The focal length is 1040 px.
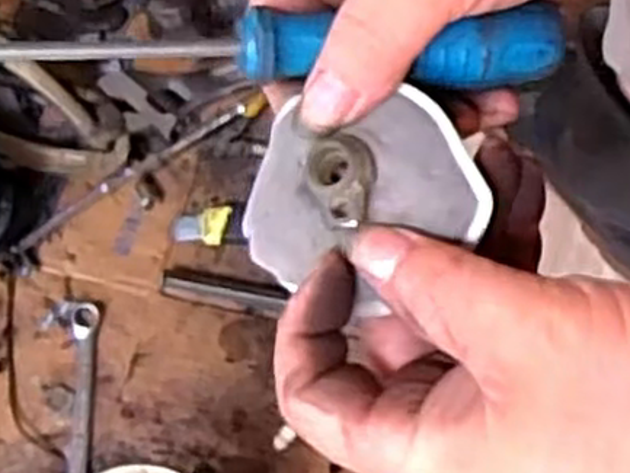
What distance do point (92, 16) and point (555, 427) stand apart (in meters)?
0.685

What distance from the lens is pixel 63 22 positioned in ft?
2.759

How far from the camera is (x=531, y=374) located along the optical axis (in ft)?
0.798

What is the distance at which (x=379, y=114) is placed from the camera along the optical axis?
285mm

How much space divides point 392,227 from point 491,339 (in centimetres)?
4.5

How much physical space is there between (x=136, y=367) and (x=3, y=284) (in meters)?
0.118

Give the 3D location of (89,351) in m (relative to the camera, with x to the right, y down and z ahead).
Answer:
(-0.156, 0.079, 0.722)

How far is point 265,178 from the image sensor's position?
29.7cm

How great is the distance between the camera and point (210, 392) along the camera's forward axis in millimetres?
708

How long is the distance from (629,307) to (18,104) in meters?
0.644

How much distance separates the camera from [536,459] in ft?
0.784

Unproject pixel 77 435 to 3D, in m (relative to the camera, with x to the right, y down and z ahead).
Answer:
(-0.158, 0.132, 0.698)

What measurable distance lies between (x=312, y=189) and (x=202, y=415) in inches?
17.52

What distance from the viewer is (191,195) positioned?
2.543 ft

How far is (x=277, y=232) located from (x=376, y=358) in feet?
0.145

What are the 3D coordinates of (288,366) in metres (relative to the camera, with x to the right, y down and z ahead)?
(-0.007, 0.033, 0.272)

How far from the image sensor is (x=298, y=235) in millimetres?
288

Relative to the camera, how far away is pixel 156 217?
769 mm
